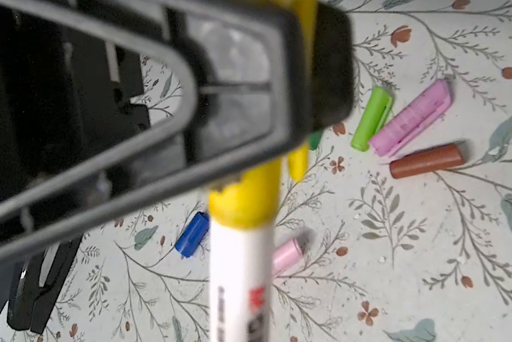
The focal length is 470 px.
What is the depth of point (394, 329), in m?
0.261
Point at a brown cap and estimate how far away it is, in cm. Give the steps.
Pixel: (442, 157)
Edges: (390, 170), (462, 152)
Size in pixels = sqrt((462 - 390)^2 + (170 - 152)^2) = 74 px
True size ≈ 4.1 cm
Distance from the camera = focal length * true size / size in pixels = 470 * 4.1 / 74 = 26.0 cm
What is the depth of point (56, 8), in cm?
6.3
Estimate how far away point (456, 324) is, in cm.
24.2
